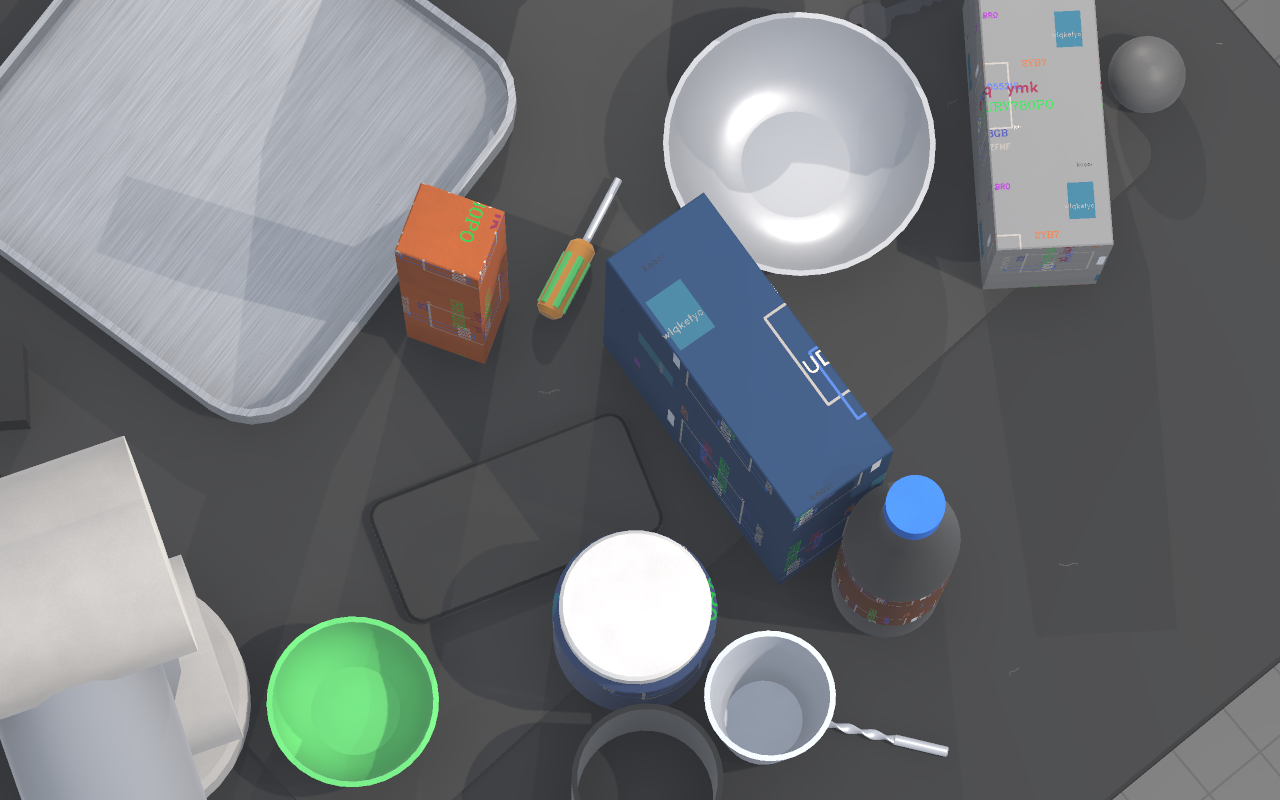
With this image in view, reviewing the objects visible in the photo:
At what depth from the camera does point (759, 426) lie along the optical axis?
8.062 feet

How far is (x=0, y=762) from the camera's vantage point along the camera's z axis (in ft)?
8.582

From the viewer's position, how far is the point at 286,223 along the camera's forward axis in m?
2.676

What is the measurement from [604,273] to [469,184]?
89mm

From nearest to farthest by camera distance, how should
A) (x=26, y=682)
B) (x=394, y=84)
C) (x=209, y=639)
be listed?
1. (x=26, y=682)
2. (x=209, y=639)
3. (x=394, y=84)

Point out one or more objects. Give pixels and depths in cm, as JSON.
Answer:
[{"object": "key", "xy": [883, 16], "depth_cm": 270.5}, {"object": "jar", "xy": [634, 620], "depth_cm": 253.5}]

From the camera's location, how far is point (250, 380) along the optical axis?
8.718ft

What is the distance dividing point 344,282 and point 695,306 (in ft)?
0.910

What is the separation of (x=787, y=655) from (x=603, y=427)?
0.571 feet

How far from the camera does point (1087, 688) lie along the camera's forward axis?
2.633 m

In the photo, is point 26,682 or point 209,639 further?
point 209,639

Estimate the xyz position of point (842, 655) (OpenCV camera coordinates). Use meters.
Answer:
(0.110, 0.139, 2.634)

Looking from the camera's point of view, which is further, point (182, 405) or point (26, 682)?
point (182, 405)

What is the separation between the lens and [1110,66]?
2.678 m

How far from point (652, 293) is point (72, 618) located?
1.551 ft

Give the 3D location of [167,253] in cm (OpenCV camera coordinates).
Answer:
(-26.1, -8.1, 267.2)

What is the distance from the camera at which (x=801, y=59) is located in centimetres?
268.3

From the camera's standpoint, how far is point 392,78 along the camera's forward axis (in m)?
2.694
